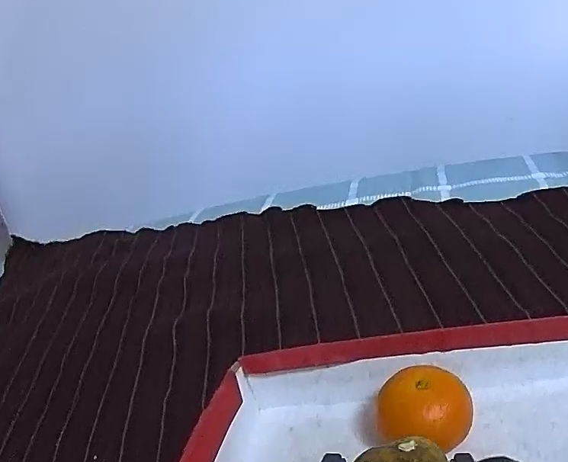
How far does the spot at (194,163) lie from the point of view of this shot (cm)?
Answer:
~91.1 cm
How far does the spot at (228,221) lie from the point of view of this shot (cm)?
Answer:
~55.6 cm
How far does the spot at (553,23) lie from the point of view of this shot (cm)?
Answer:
~66.5 cm
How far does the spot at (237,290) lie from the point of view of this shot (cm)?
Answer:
~42.2 cm
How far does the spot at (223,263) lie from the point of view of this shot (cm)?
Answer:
~46.9 cm
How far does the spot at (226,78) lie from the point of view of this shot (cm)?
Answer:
~83.6 cm
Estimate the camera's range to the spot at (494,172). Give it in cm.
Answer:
~52.1 cm
